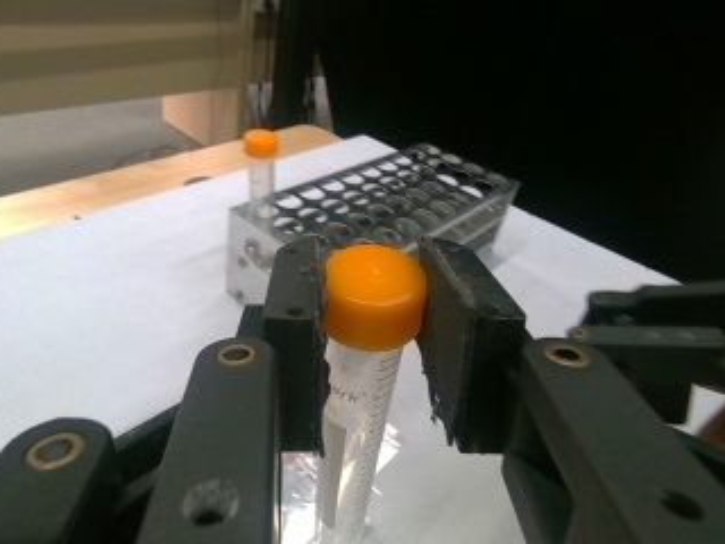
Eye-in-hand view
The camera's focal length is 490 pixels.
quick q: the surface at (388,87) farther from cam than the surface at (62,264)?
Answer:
Yes.
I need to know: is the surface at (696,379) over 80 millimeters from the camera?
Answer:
Yes.
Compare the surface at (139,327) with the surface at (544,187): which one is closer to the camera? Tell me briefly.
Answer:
The surface at (139,327), by the look of it.
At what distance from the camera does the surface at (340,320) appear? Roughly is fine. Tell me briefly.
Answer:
Roughly 92 millimeters.
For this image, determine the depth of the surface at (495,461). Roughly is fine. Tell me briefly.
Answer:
Estimated at 296 millimeters.
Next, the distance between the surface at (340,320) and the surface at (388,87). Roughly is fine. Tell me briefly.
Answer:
~1397 millimeters
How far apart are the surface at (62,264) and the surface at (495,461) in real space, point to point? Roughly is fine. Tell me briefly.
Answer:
332 millimeters or so.
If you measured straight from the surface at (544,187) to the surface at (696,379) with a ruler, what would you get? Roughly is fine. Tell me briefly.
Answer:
It's about 1003 millimeters.
